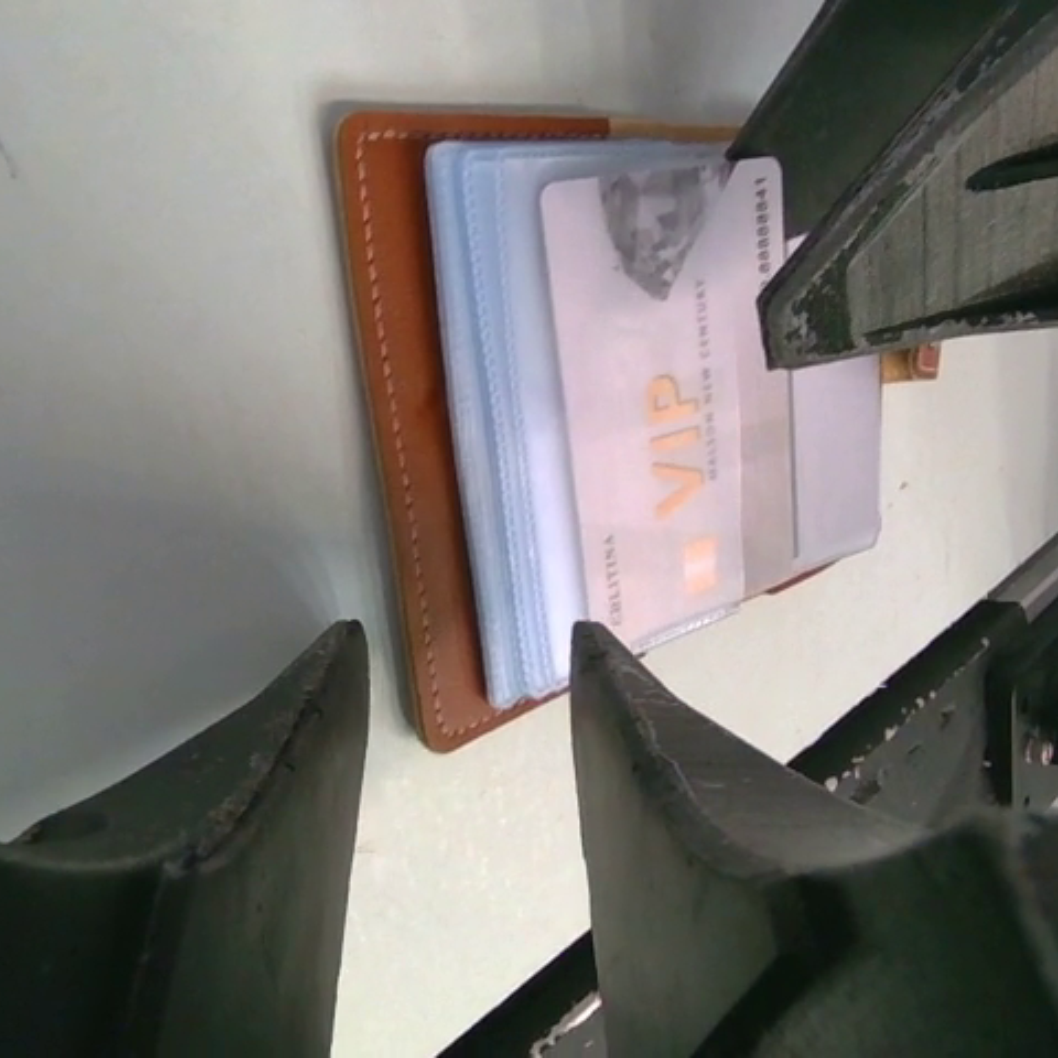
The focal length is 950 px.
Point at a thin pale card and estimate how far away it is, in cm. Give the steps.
Pixel: (662, 236)
Edges: (658, 171), (701, 618)
Size in pixels = sqrt((701 - 658)^2 + (618 - 171)^2) = 449 px
True size ≈ 8.7 cm
Distance from the camera = focal length * true size / size in pixels = 950 * 8.7 / 449 = 18.4 cm
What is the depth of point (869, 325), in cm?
14.3
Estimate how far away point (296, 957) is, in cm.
8.9
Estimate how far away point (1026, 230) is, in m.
0.135
